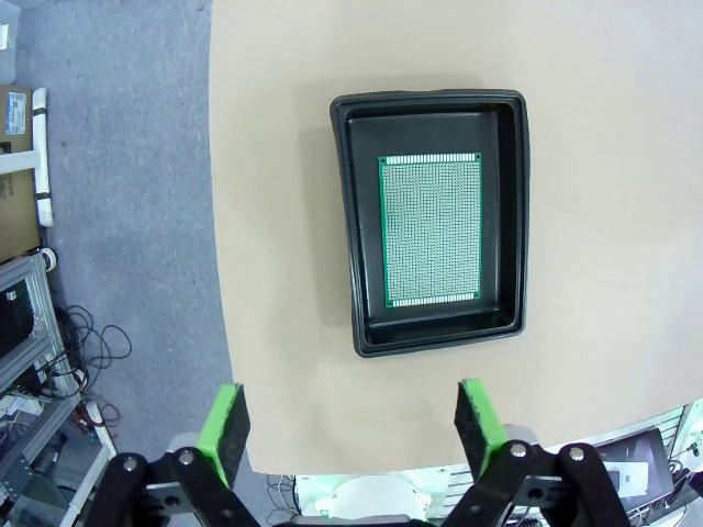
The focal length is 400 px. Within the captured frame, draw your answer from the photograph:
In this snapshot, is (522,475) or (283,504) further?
(283,504)

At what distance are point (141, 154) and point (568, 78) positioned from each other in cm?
118.3

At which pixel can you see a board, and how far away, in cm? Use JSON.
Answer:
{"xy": [431, 230], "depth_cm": 30.0}

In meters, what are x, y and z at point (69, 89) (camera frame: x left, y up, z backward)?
(0.946, 0.600, -0.985)

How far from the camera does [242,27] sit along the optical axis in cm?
24.6

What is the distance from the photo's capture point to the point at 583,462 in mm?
87

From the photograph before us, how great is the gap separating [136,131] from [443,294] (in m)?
1.14

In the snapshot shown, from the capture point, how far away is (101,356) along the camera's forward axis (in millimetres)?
1295

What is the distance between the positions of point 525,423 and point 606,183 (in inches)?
10.06

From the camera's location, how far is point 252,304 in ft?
1.03

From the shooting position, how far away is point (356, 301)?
28.2cm

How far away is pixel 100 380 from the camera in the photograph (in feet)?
4.37

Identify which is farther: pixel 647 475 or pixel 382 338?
pixel 647 475

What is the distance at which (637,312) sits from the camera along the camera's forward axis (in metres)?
0.34

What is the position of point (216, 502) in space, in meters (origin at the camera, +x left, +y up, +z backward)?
(0.035, -0.061, -0.086)

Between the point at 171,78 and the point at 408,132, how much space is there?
41.57 inches

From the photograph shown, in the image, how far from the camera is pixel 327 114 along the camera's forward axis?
271 mm
